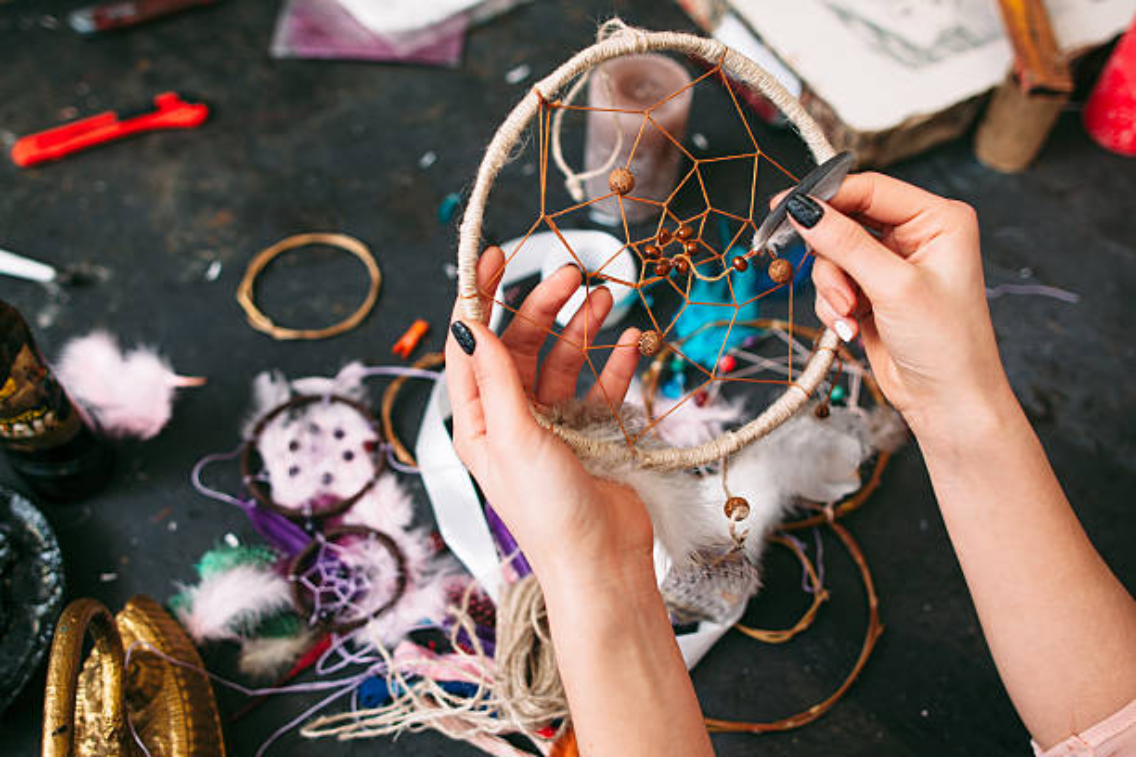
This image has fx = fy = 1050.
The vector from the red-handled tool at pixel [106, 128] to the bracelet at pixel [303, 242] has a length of 6.1 inches.
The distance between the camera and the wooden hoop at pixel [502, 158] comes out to 17.3 inches.
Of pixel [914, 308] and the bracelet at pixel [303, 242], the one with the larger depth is the bracelet at pixel [303, 242].
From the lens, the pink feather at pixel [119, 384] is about 22.9 inches away.
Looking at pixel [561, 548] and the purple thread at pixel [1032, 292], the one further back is the purple thread at pixel [1032, 292].
